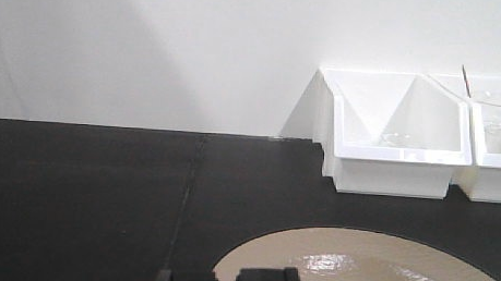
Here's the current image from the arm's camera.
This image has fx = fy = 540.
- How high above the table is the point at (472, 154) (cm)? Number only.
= 6.3
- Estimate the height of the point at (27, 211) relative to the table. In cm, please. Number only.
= 0.0
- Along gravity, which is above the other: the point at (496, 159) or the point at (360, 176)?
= point at (496, 159)
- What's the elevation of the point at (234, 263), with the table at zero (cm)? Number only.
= 4.2
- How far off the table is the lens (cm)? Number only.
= 26.6
